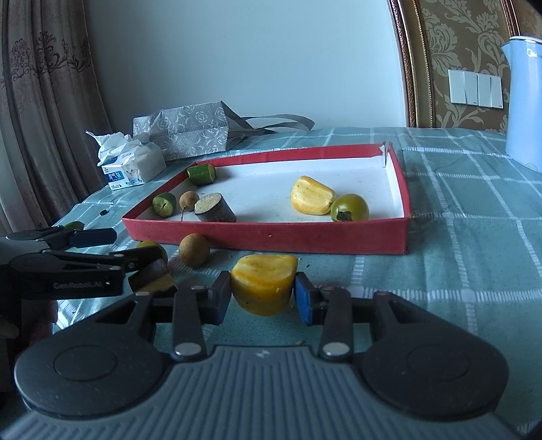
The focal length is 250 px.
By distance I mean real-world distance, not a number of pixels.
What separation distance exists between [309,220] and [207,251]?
0.11m

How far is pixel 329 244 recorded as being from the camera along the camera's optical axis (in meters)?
0.20

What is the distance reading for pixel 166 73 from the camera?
0.82m

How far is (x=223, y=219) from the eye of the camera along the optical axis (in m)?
0.26

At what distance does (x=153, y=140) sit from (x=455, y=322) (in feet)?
2.18

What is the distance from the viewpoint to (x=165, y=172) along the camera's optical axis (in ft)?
1.81

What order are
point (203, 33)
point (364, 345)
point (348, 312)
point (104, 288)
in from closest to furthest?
1. point (348, 312)
2. point (364, 345)
3. point (104, 288)
4. point (203, 33)

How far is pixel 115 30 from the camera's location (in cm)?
76.9

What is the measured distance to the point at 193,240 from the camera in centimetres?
22.3

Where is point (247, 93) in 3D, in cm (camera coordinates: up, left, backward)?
(40.4, 4.7, -76.8)

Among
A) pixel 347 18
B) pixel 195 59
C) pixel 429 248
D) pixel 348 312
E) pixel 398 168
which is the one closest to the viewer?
pixel 348 312

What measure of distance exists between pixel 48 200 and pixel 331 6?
3.878 ft

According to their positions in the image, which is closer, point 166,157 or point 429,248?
point 429,248

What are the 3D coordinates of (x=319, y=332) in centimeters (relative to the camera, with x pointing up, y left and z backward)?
(-7.4, -3.7, -14.5)

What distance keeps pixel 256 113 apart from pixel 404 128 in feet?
1.56

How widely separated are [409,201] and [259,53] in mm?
715

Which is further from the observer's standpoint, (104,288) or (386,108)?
(386,108)

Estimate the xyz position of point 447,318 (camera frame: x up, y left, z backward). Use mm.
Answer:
(-67, -121, -121)

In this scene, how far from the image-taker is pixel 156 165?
54.5cm

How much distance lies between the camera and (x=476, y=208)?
0.660ft

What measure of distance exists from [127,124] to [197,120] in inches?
28.12

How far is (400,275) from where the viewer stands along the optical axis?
0.17 meters
